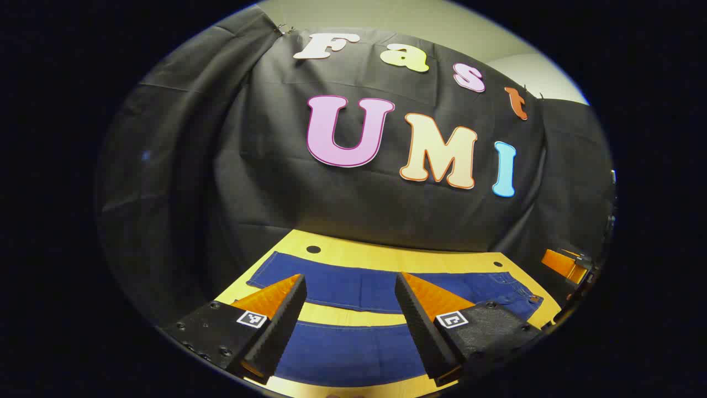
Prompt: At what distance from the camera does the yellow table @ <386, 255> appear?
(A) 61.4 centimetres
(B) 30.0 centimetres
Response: A

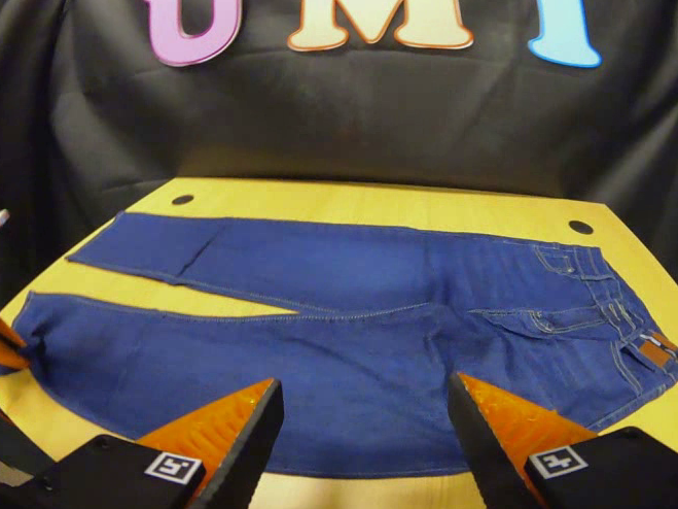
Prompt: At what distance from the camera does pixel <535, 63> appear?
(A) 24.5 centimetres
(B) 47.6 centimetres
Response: B

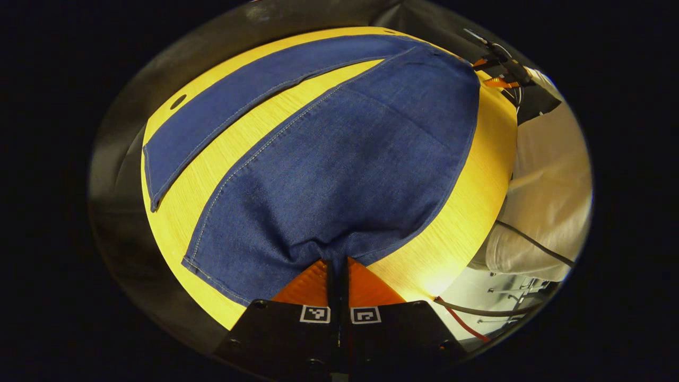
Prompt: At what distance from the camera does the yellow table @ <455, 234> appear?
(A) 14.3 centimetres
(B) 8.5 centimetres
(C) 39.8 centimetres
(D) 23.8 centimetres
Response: A

